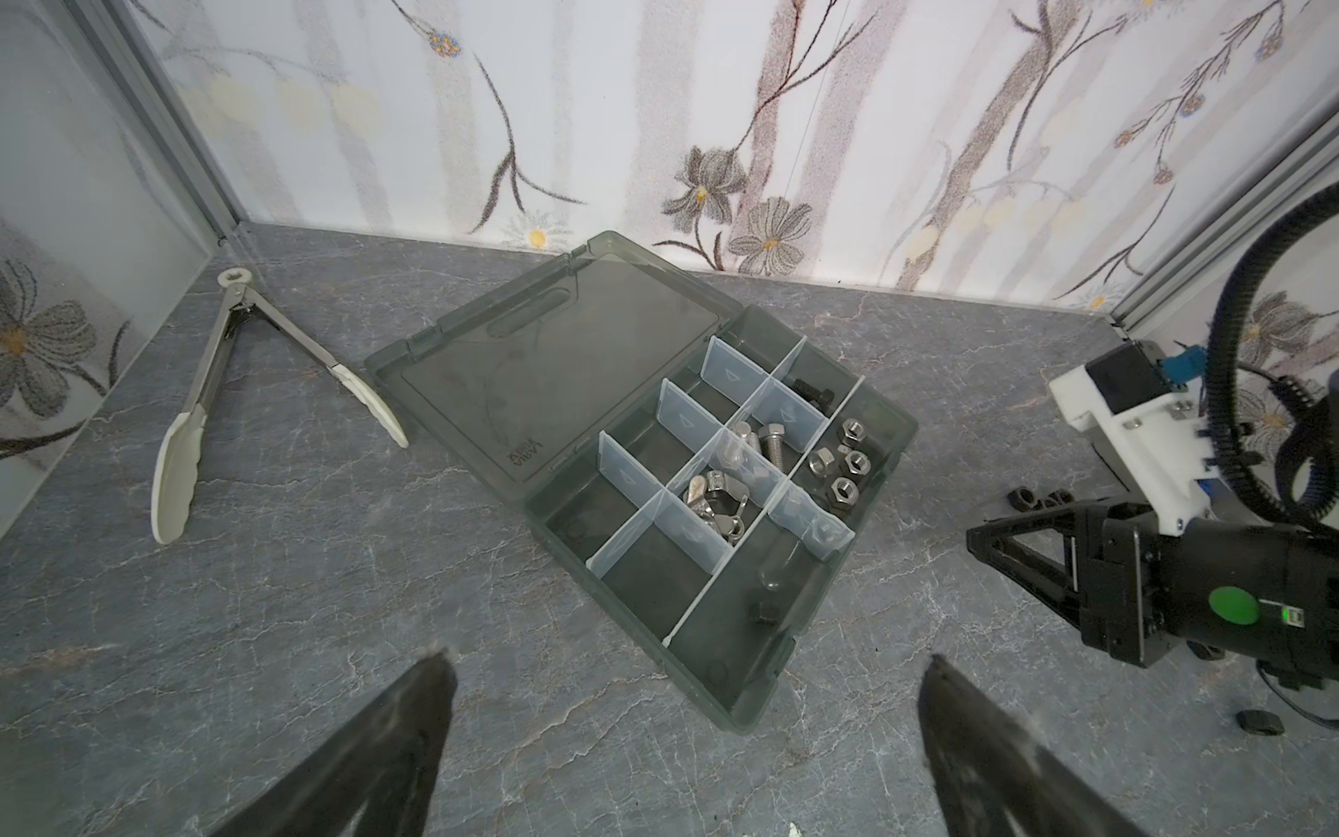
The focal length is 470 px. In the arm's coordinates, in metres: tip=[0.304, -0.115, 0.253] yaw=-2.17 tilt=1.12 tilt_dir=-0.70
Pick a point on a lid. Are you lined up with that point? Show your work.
Lid: at (537, 361)
Spot straight below the gripper: (598, 756)
Error right in the picture ≈ -0.085 m
Error up in the picture ≈ 0.288 m
Picture right, in the arm's axes = (cos(yaw), sin(yaw)) = (cos(-2.17), sin(-2.17)) = (-0.564, -0.826)
Picture up, in the arm's axes = (-sin(yaw), cos(yaw)) = (0.826, -0.564)
Move = error right * picture right + error up * picture up = -0.085 * (-0.564, -0.826) + 0.288 * (0.826, -0.564) = (0.286, -0.092) m
New position = tip + move = (0.304, -0.115) + (0.286, -0.092) = (0.590, -0.207) m
Distance to move = sqrt(0.286^2 + (-0.092)^2) = 0.300 m
Lined up (within 0.02 m)? 0.300 >= 0.02, so no
